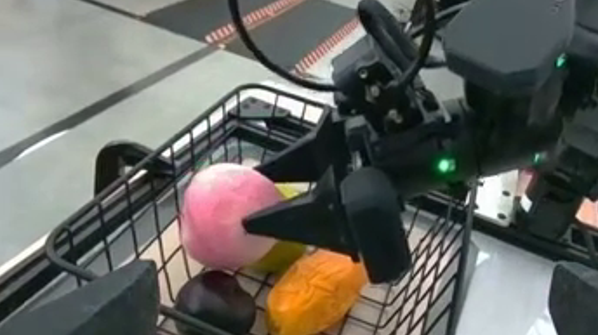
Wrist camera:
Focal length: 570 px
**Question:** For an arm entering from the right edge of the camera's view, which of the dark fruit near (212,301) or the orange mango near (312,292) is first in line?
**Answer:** the orange mango

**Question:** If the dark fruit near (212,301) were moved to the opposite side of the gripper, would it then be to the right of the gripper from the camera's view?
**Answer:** yes

